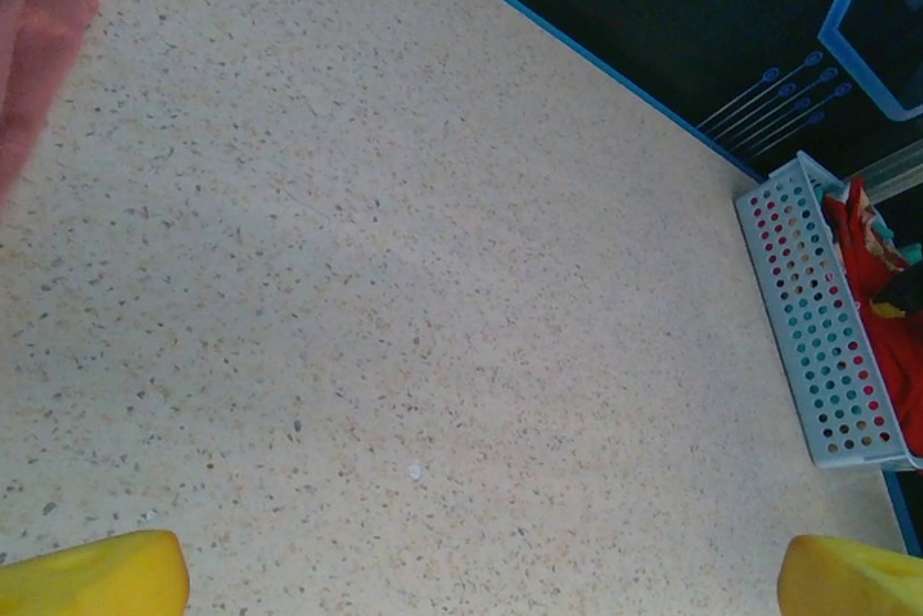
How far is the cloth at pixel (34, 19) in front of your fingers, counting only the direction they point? Still 20 centimetres.
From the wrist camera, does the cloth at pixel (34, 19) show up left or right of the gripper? Left for the cloth at pixel (34, 19).
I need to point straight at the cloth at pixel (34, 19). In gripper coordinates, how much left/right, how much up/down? You'd move 18 centimetres left and 8 centimetres up.
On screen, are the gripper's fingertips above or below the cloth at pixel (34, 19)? In the picture, the gripper's fingertips are below the cloth at pixel (34, 19).
